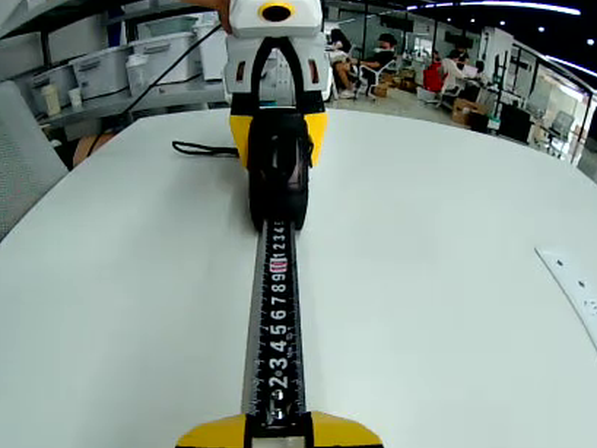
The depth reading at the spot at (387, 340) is 162 millimeters.
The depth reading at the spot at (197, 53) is 1217 millimeters.
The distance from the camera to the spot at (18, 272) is 187 millimeters.
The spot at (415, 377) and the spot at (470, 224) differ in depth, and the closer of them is the spot at (415, 377).
